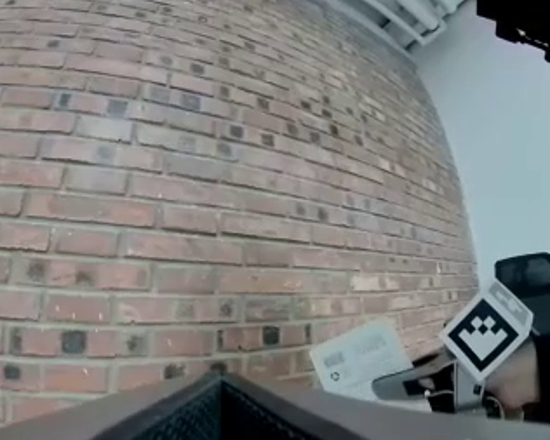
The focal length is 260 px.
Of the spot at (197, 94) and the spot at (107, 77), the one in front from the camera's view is the spot at (107, 77).
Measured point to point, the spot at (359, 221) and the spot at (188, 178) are 50.3 centimeters apart.
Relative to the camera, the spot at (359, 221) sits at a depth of 77.7 centimeters.
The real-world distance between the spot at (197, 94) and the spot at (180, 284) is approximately 45.4 centimeters.
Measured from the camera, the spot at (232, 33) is 74.6 centimeters away.
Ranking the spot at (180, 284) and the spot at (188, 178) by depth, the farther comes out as the spot at (188, 178).
